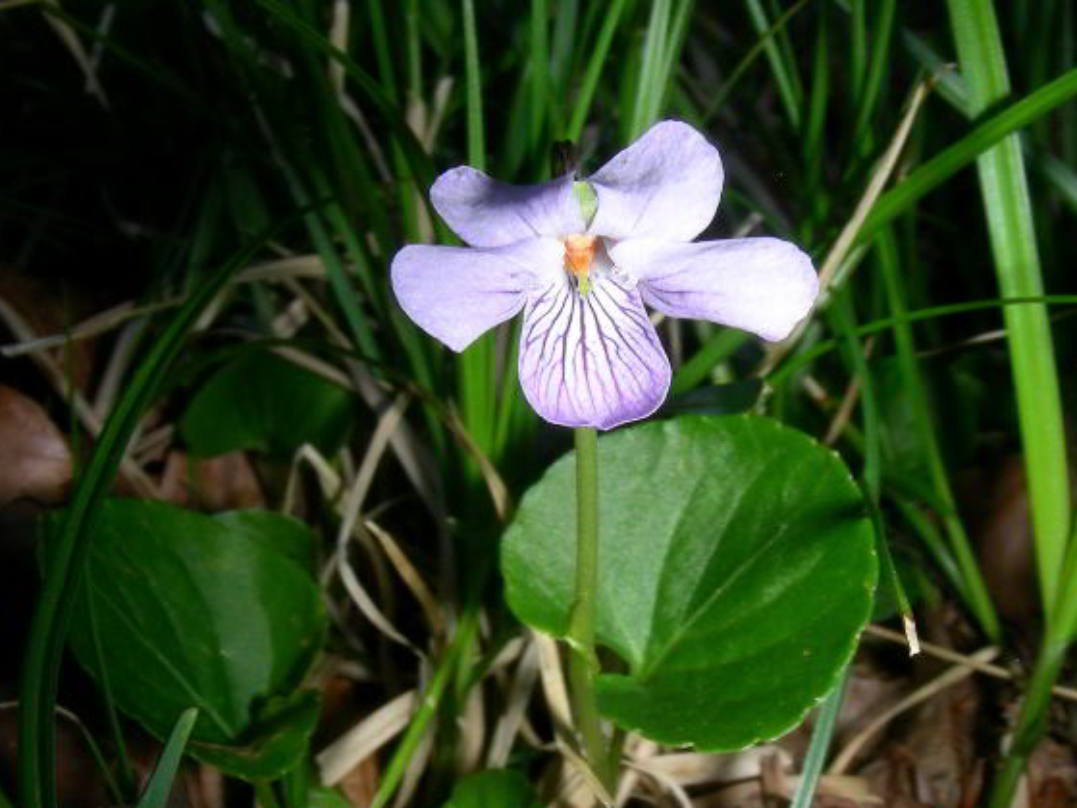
Please tell me whether the spot at pixel x=253, y=483 or the violet flower is farther from the camera. Answer: spot at pixel x=253, y=483
Depth of the green flower stem located at x=588, y=675 from the viewer, in centimeters? Number only. Answer: 10.8
need distance the round green leaf located at x=708, y=575 to the violet flower located at x=598, y=272
Give it in centimeters. Number only. Answer: 1.9
i need the depth for the spot at pixel x=700, y=629
Give it in centimeters. Number only. Answer: 11.1
Quick sanity check: the round green leaf located at x=708, y=575 more than 24 cm out from the camera? True or false? Answer: false
does the spot at pixel x=305, y=623 sit further than 17 cm away from the lens
True or false? Answer: false
